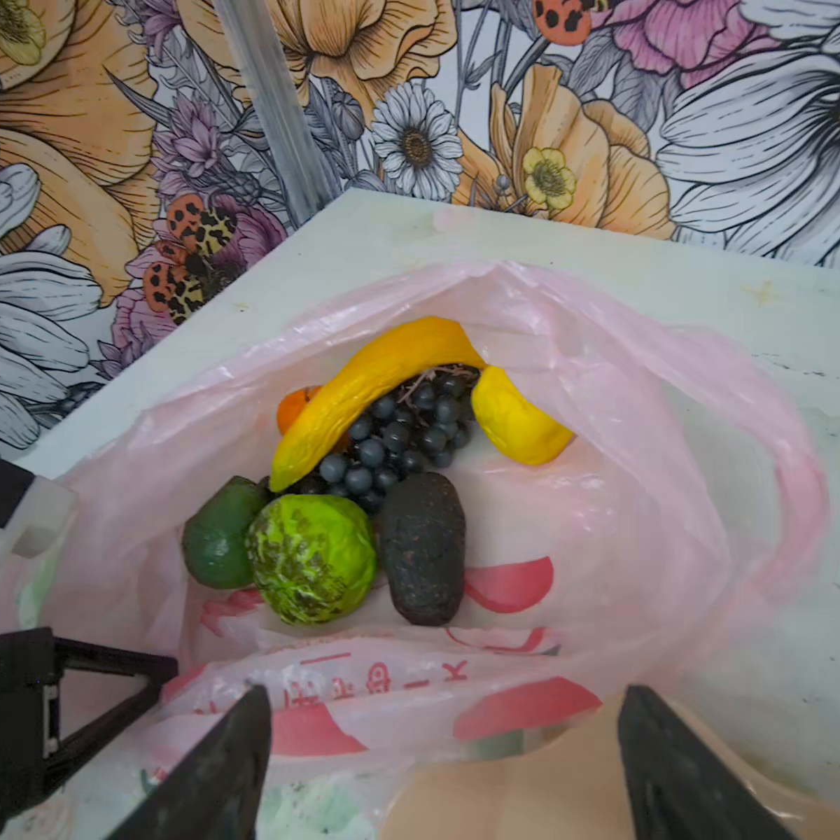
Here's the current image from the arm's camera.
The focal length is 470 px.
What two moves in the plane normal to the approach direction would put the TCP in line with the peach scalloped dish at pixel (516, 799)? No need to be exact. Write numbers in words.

three centimetres right; eleven centimetres down

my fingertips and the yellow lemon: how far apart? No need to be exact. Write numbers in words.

twenty-two centimetres

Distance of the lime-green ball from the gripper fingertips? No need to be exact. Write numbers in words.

eighteen centimetres

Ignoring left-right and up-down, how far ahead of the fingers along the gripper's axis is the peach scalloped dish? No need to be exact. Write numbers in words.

four centimetres

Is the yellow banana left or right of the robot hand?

left

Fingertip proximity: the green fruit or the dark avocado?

the dark avocado

